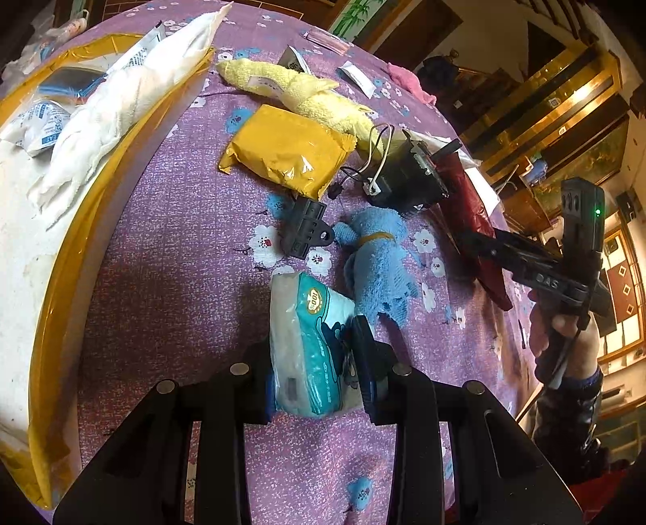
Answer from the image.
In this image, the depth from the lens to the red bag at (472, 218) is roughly 19.9 centimetres.
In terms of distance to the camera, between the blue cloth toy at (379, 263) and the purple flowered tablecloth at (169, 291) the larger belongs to the blue cloth toy.
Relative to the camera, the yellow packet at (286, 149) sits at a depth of 13.5 centimetres.
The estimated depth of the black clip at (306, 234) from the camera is 12.8 centimetres.
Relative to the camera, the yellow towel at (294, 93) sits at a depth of 16.6 centimetres.
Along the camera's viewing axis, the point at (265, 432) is 9.6 centimetres out.
